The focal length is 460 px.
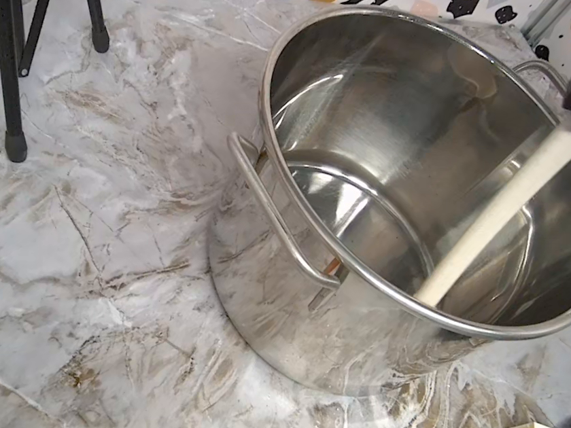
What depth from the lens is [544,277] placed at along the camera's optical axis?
0.384 meters

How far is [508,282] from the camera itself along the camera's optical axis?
418 mm

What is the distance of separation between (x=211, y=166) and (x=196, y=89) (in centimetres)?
10.2

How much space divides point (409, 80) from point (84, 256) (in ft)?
1.051

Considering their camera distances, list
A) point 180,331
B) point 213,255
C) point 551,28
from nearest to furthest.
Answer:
point 180,331
point 213,255
point 551,28

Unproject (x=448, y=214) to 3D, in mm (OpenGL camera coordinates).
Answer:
(157, -5, -495)

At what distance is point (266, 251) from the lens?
30.0 centimetres

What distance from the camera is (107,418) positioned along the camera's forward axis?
12.05 inches

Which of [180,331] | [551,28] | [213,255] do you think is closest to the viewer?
[180,331]

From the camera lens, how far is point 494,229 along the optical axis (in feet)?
0.895

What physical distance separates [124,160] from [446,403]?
14.77 inches

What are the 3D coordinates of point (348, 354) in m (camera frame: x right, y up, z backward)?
(0.042, -0.094, -0.323)

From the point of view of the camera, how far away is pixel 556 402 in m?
0.497

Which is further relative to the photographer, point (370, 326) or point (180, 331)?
point (180, 331)

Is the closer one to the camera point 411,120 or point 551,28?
point 411,120

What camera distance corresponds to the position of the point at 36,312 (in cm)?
32.5

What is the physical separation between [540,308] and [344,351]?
0.445ft

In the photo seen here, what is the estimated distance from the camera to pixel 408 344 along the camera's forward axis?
0.291m

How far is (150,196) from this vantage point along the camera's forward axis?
0.427m

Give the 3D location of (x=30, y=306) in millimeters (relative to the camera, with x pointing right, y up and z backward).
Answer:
(-200, -67, -325)

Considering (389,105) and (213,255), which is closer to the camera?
(213,255)

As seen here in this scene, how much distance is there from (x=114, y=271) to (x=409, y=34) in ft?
0.998

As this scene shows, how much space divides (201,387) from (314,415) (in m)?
0.100
